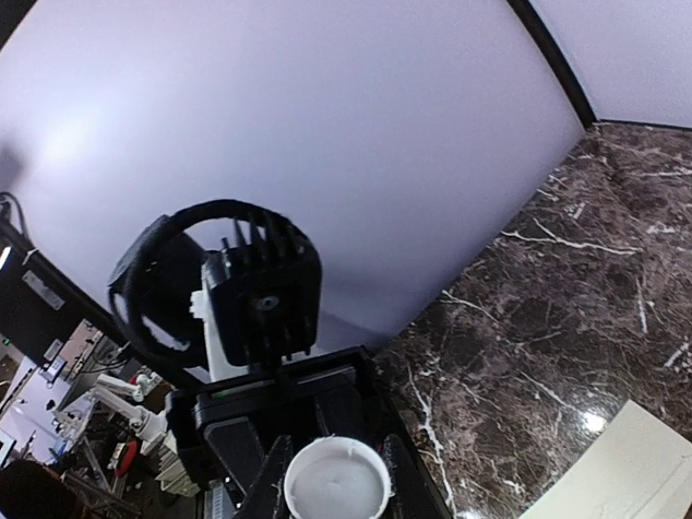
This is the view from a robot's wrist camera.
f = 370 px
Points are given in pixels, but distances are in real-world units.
est. distance the spot at pixel [585, 240] to the spot at pixel [367, 457] ... 56.9 centimetres.
camera depth of the spot at pixel [635, 103] ... 53.9 centimetres.
camera-to-spot at pixel [437, 436] distance ... 47.3 centimetres.
